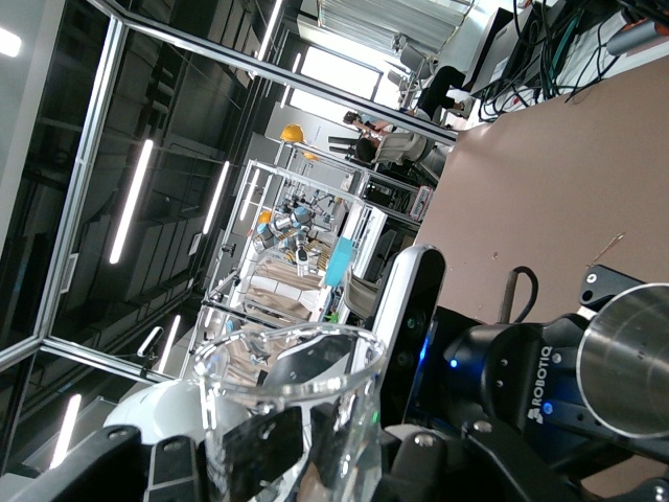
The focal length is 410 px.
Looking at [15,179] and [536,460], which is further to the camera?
[15,179]

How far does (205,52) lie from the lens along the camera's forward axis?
1293mm

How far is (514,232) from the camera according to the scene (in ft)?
2.400

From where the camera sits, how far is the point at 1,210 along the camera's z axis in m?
2.286

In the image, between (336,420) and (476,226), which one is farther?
(476,226)

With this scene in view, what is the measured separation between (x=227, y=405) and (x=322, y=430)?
23 millimetres

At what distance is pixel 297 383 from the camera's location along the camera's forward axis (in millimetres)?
126

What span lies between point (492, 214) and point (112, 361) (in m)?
1.452

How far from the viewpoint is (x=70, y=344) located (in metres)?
1.520

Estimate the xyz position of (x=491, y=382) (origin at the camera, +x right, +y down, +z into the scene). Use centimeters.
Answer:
(8.2, 6.9, 21.4)

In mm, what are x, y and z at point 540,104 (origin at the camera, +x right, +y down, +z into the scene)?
(413, -301, 812)

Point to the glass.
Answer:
(287, 375)

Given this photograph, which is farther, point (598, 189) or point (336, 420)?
point (598, 189)

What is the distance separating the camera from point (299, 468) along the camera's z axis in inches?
3.61

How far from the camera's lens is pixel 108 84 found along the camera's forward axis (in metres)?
1.296

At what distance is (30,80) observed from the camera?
2.176 meters

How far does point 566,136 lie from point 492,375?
60.7cm

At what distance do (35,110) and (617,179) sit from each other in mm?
2834
